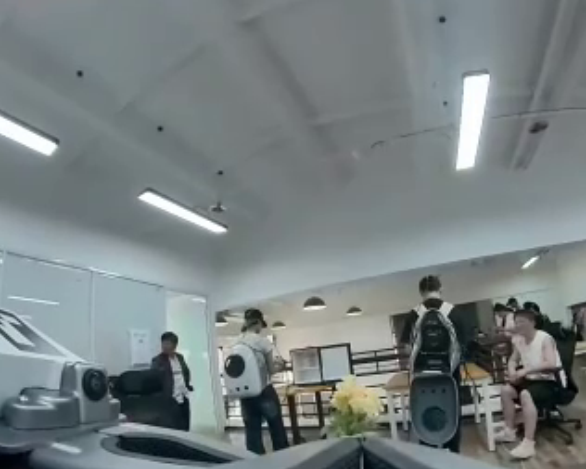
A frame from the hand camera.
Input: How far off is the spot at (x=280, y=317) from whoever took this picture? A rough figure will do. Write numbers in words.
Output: five hundred thirty-seven centimetres
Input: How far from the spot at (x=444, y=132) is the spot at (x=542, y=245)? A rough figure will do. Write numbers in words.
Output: two hundred three centimetres
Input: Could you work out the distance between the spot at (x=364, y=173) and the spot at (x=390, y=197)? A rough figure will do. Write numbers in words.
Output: fifty-three centimetres
